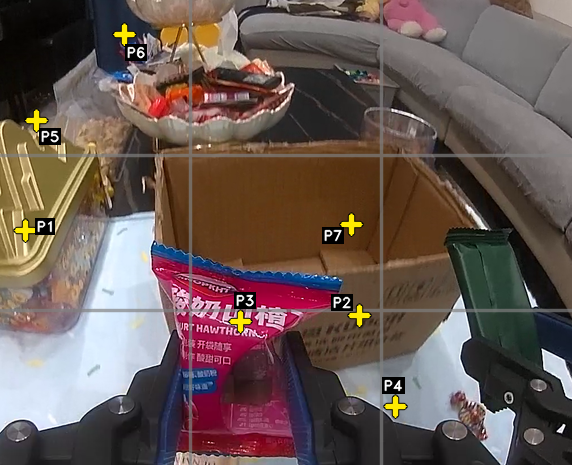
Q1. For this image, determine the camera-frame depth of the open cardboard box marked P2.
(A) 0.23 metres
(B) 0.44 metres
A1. (A) 0.23 metres

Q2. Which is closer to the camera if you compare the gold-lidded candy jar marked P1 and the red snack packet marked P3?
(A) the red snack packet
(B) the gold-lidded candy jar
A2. (A) the red snack packet

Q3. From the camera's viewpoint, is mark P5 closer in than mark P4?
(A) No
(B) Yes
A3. (A) No

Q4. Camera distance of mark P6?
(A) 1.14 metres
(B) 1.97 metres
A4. (B) 1.97 metres

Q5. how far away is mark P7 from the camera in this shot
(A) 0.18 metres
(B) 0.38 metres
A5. (B) 0.38 metres

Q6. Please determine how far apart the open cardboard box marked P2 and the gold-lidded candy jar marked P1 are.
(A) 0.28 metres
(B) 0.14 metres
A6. (A) 0.28 metres

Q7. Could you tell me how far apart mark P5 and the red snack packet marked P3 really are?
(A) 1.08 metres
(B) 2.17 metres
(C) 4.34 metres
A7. (B) 2.17 metres

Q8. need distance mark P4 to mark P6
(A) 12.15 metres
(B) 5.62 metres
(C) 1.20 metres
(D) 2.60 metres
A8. (D) 2.60 metres

